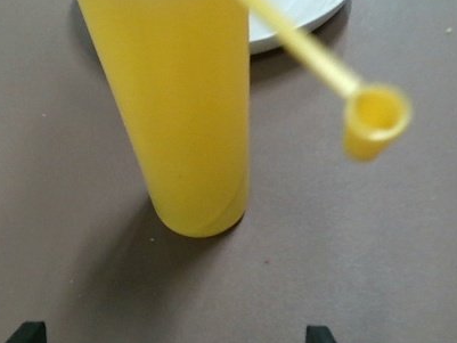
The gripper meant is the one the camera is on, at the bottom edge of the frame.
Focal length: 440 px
Query: From the tips of the fingers, how far is it to the bottle? Reply in plain English.
Result: Approximately 11.0 cm.
